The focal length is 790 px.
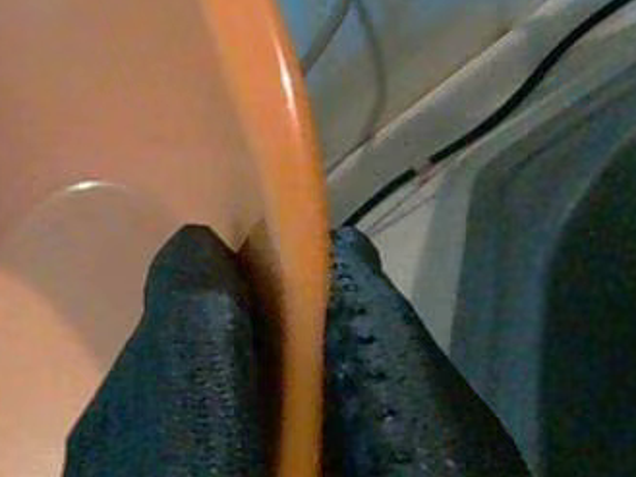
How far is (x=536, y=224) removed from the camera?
0.34 m

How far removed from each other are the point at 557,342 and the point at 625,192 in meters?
0.09

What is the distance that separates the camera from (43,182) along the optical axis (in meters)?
0.17

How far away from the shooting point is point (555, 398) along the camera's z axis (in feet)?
0.85

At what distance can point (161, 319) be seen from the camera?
71 millimetres

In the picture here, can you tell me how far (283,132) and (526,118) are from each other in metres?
0.37

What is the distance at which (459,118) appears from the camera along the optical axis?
45.9 cm

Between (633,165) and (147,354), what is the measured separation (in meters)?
0.31

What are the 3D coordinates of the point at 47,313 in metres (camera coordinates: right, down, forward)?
(-0.060, 0.017, 0.167)

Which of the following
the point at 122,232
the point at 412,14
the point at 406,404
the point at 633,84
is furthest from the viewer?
the point at 412,14

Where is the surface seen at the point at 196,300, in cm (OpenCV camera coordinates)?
(-1.2, 0.6, 7.3)

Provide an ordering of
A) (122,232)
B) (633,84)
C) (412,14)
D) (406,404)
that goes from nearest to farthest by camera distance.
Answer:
(406,404) < (122,232) < (633,84) < (412,14)

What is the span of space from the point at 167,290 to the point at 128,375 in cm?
1.1

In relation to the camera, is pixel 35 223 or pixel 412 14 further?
pixel 412 14

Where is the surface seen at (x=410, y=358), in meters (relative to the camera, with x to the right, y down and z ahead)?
(0.008, 0.010, 0.070)

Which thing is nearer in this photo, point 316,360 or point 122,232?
point 316,360

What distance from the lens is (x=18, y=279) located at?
174 mm

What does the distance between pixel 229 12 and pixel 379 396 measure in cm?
4.4

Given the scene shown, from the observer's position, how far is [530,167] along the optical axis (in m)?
0.38

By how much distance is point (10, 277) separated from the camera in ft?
0.58

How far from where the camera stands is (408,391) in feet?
0.22

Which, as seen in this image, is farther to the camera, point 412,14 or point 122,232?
point 412,14

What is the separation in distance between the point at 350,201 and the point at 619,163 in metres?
0.19
